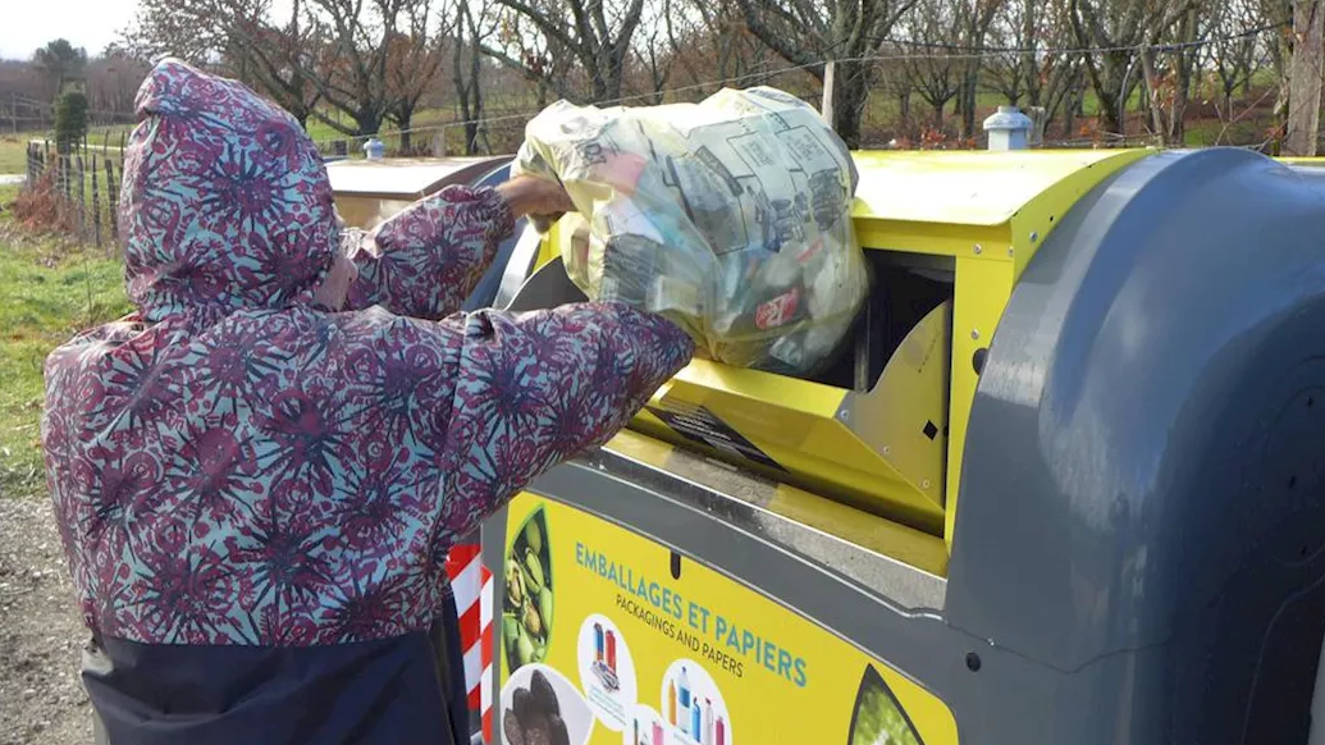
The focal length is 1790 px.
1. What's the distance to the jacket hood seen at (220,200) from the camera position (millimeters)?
It's roughly 2107 mm from the lens.
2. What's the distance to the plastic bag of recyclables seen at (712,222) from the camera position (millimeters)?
It's roughly 2260 mm from the lens.
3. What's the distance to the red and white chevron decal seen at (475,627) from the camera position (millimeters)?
It's roughly 3429 mm from the lens.
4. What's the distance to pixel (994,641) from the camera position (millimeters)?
It's roughly 2188 mm from the lens.
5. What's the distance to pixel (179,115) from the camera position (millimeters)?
It's roughly 2117 mm from the lens.
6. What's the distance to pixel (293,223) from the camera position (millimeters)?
It's roughly 2142 mm from the lens.
